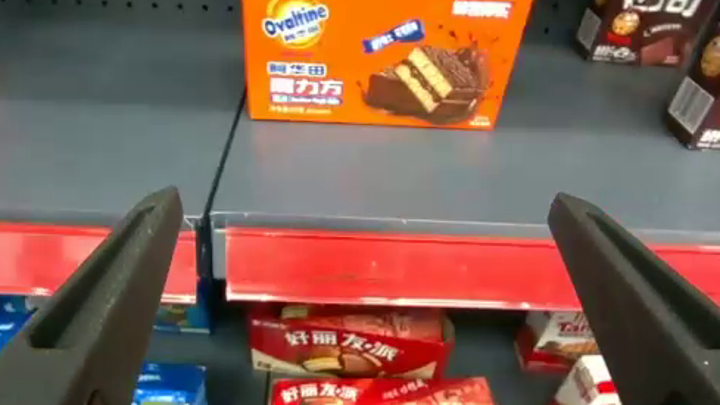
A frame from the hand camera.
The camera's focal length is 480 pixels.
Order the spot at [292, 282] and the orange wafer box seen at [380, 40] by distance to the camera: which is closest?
The spot at [292, 282] is closer.

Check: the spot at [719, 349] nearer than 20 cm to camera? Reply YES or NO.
YES

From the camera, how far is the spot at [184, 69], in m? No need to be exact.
It's about 0.38 m away.

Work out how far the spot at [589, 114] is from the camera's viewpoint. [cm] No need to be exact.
Roughly 37 cm.

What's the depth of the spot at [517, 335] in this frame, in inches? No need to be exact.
That's 26 in.

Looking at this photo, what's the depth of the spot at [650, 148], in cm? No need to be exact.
Around 34 cm.

